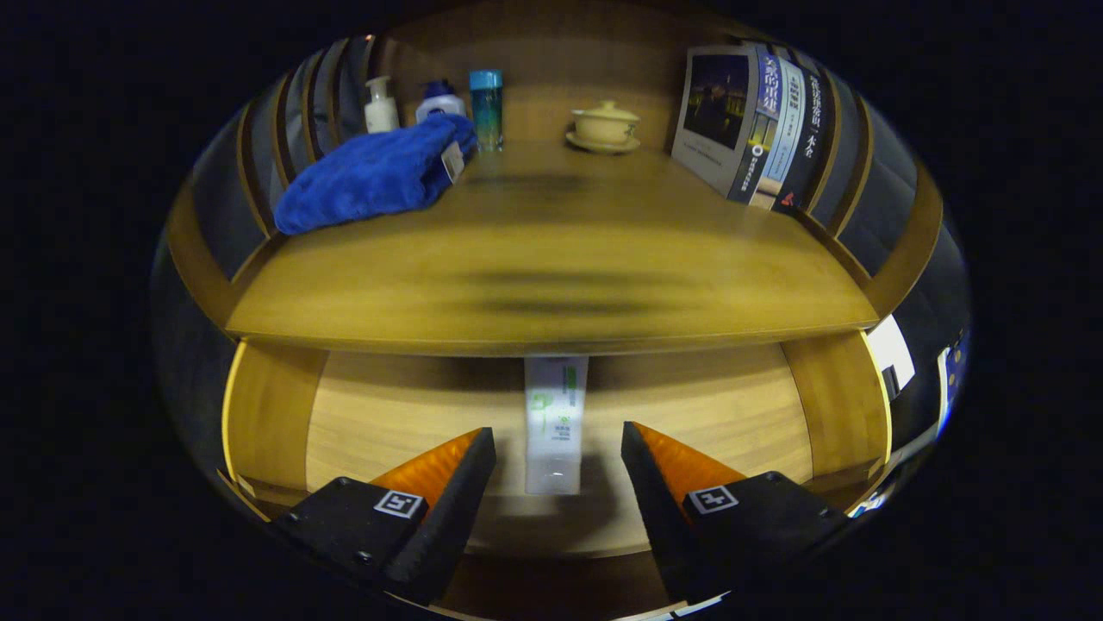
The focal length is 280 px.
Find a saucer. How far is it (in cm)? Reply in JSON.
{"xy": [603, 147], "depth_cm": 26.5}
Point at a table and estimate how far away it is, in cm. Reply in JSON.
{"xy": [551, 284], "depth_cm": 13.6}
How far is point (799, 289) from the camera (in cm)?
14.3
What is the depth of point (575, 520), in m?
0.16
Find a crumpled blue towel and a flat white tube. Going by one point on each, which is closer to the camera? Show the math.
Crumpled blue towel: pixel (375, 172), depth ≈ 14.3 cm
Flat white tube: pixel (557, 422), depth ≈ 18.8 cm
Depths: 14.3 < 18.8
Closer to the camera: crumpled blue towel
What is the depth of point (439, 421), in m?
0.20
